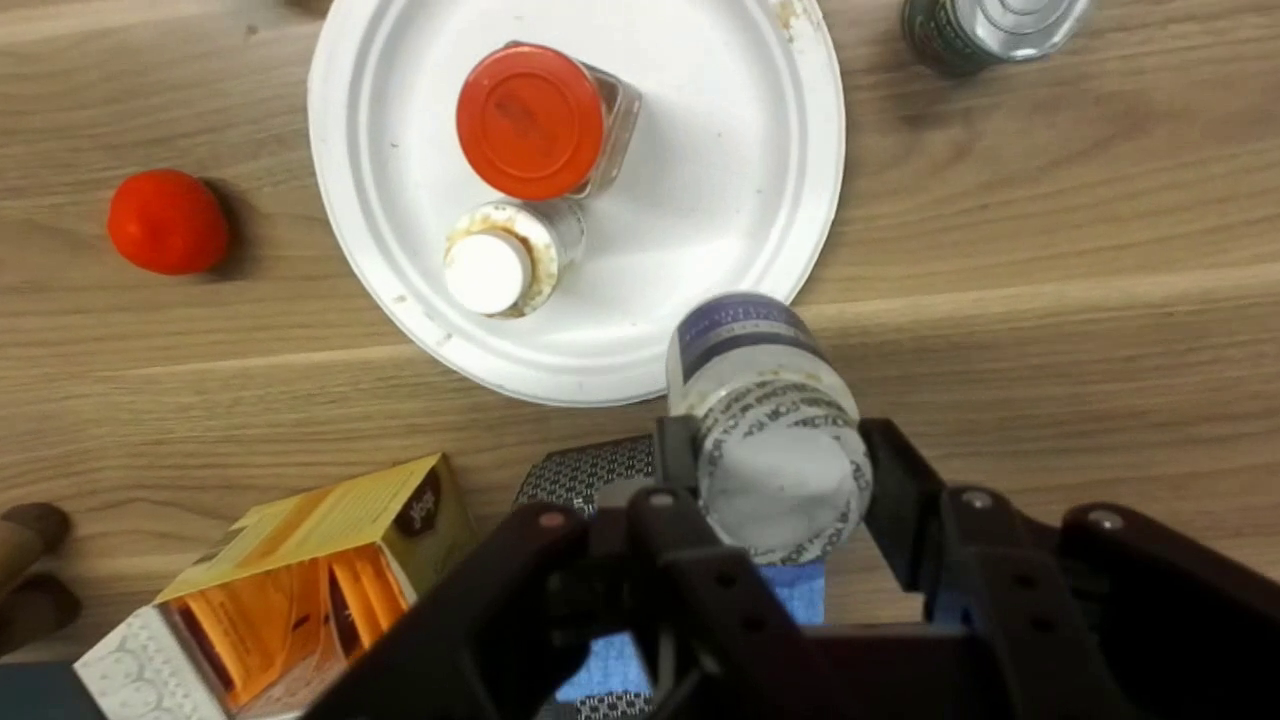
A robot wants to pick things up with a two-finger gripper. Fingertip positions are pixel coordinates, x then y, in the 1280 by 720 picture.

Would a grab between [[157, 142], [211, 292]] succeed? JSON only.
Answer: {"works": true}

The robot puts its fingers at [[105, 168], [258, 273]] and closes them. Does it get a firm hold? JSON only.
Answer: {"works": true}

